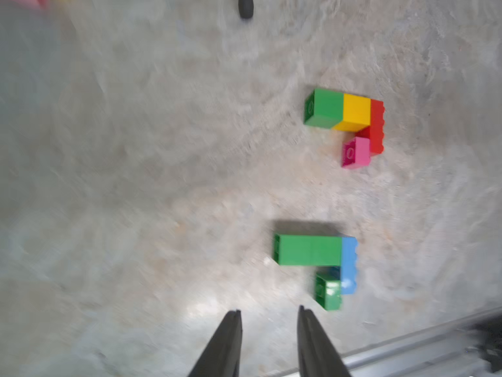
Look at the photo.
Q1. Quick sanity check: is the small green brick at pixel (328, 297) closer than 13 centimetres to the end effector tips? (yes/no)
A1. no

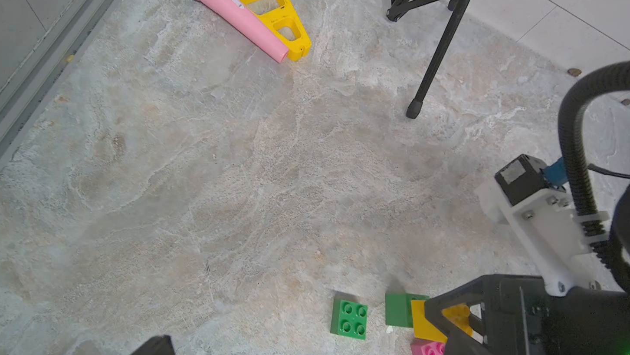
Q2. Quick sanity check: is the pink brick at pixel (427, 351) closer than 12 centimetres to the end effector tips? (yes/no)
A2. no

